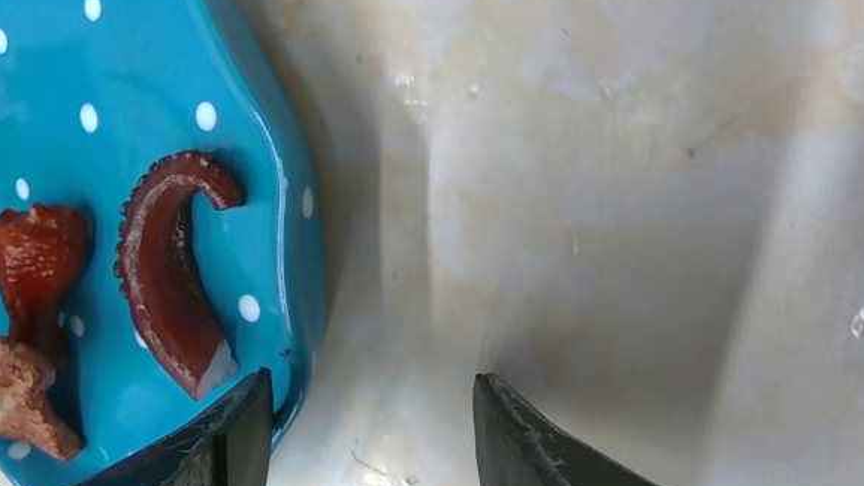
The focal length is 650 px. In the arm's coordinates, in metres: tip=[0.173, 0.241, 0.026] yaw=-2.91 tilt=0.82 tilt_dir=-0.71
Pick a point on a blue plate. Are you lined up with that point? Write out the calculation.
Blue plate: at (68, 63)
Spot straight below the gripper: (407, 366)
Offset right in the picture: about -0.105 m
Offset up in the picture: about 0.076 m
Picture right, in the arm's axes = (cos(yaw), sin(yaw)) = (cos(-2.91), sin(-2.91)) = (-0.973, -0.230)
Picture up, in the arm's axes = (-sin(yaw), cos(yaw)) = (0.230, -0.973)
Move = offset right * picture right + offset up * picture up = -0.105 * (-0.973, -0.230) + 0.076 * (0.230, -0.973) = (0.120, -0.050) m
Goal = tip + move = (0.173, 0.241) + (0.120, -0.050) = (0.293, 0.191) m
Length of the move = sqrt(0.120^2 + (-0.050)^2) = 0.130 m
Lined up (within 0.02 m)? 0.130 >= 0.02, so no
